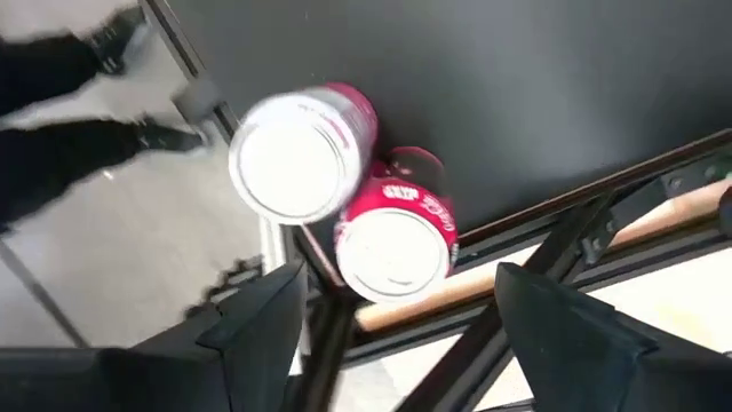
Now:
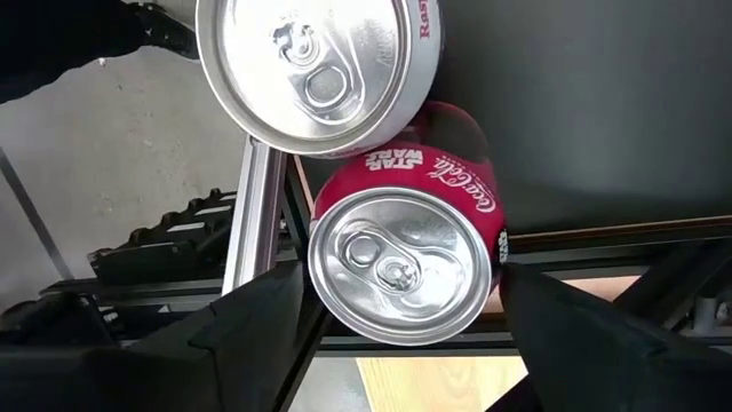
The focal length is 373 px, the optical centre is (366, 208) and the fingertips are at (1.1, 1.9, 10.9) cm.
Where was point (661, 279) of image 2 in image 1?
[556, 239]
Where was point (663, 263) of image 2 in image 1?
[560, 225]
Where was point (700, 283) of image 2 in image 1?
[581, 229]
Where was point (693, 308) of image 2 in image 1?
[581, 248]
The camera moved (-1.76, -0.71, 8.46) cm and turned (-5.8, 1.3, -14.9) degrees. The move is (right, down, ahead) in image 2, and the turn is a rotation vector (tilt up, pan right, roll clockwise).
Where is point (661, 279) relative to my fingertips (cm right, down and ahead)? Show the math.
Match in image 1: (556, 239)
Lens distortion: small
With the camera's turn undone = (556, 239) rotated by (5.8, -1.3, 14.9) degrees = (535, 247)
Disparity in x = 535 - 661 = -126 px
Pixels from centre = 535 - 366 = 169 px
Depth = (focal length * move right - pixels from centre * move ahead) / disparity = (373 * (-1.76) - 169 * 8.46) / (-126) = (-656.48 - 1429.74) / (-126) = -2086.22 / (-126) = 16.6 cm
Right of the camera: about 13.3 cm
Down from the camera: about 3.2 cm
From the fingertips = (right, down, depth) - fingertips = (13.3, 3.2, 16.6) - (1.1, 1.9, 10.9) = (12.2, 1.3, 5.7) cm
If I closed now, would that point be between the fingertips? no
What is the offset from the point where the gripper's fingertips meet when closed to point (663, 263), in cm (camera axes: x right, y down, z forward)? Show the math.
Match in image 1: (560, 225)
Lens distortion: small
With the camera's turn undone = (560, 225) rotated by (5.8, -1.3, 14.9) degrees = (542, 235)
Disparity in x = 542 - 663 = -121 px
Pixels from centre = 542 - 366 = 176 px
Depth = (focal length * move right - pixels from centre * move ahead) / disparity = (373 * (-1.76) - 176 * 8.46) / (-121) = (-656.48 - 1488.96) / (-121) = -2145.44 / (-121) = 17.7 cm
Right of the camera: about 14.3 cm
Down from the camera: about 2.7 cm
From the fingertips = (right, down, depth) - fingertips = (14.3, 2.7, 17.7) - (1.1, 1.9, 10.9) = (13.2, 0.8, 6.8) cm
If I closed now, would that point be between the fingertips? no
